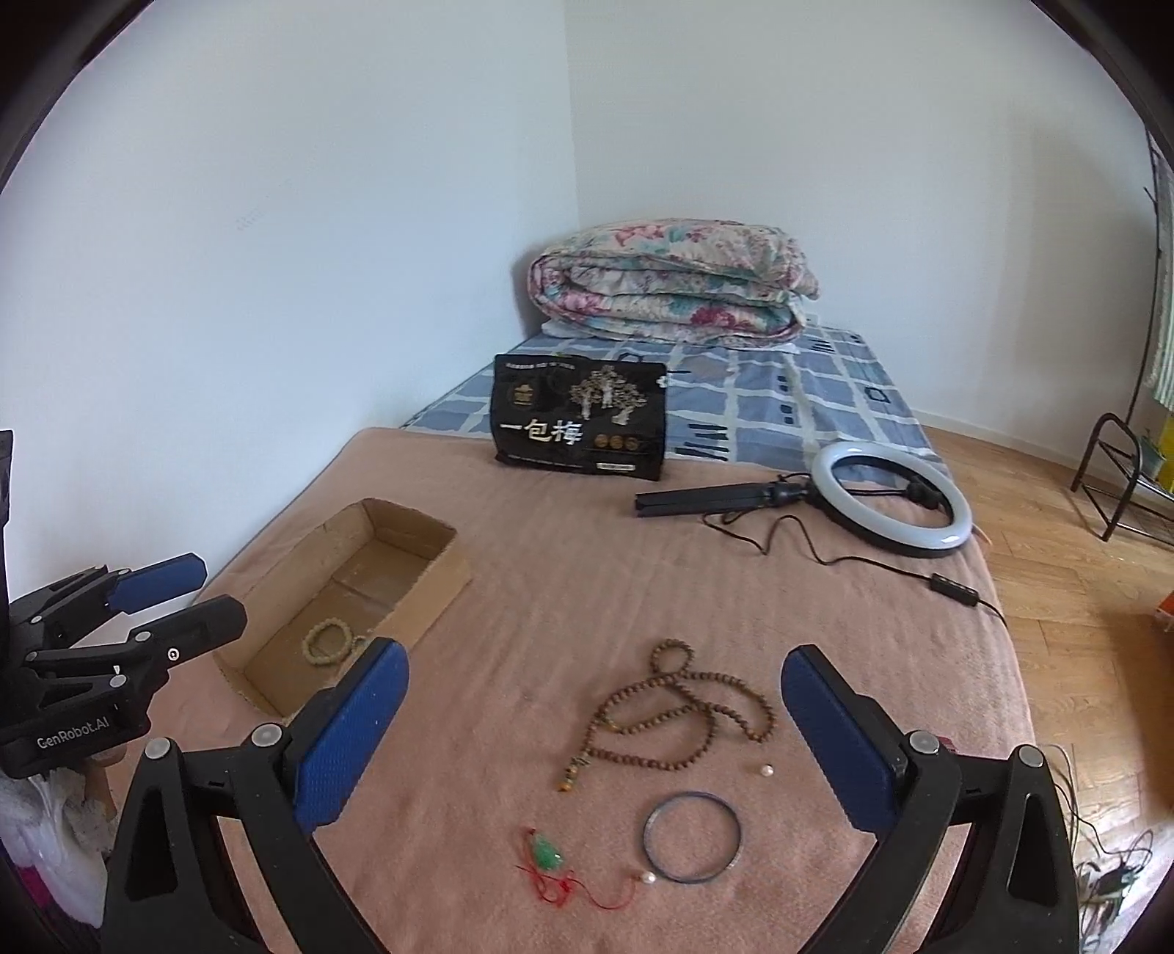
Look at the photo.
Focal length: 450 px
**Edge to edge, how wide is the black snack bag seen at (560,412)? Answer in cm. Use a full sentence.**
The physical width of the black snack bag seen at (560,412) comes out to 15.0 centimeters.

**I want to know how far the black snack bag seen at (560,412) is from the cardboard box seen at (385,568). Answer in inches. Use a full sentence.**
The estimated distance from the cardboard box seen at (385,568) to the black snack bag seen at (560,412) is 11.5 inches.

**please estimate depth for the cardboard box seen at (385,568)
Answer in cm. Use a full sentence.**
The estimated depth of the cardboard box seen at (385,568) from the camera is 46.9 centimeters.

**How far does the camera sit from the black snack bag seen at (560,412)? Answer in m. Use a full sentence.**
Looking through the camera, the black snack bag seen at (560,412) is about 0.579 meters away.

